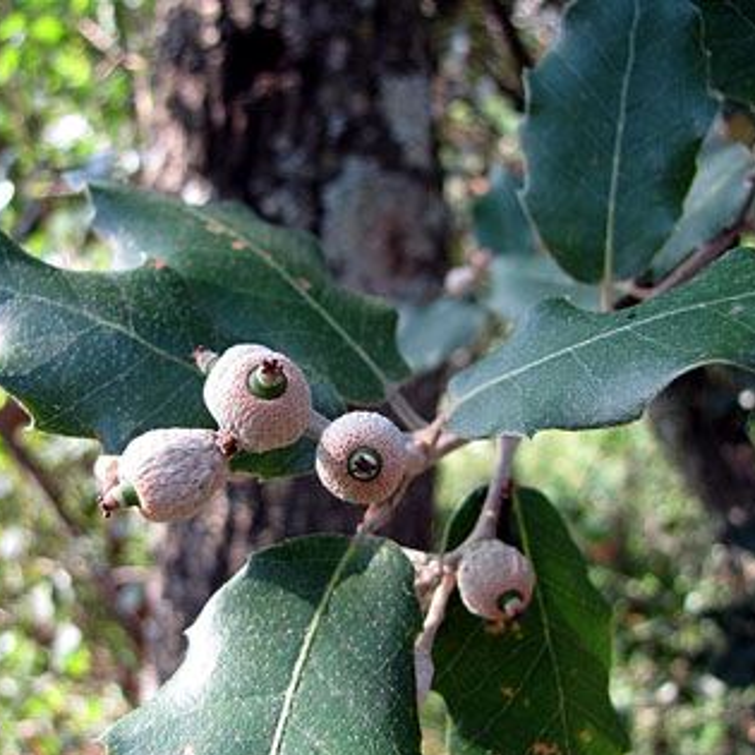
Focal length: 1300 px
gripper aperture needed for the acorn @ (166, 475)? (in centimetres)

0.9cm or so.

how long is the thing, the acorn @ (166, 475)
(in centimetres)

About 1.2cm, I think.

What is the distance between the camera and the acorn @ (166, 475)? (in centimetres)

Estimated at 11.9cm.

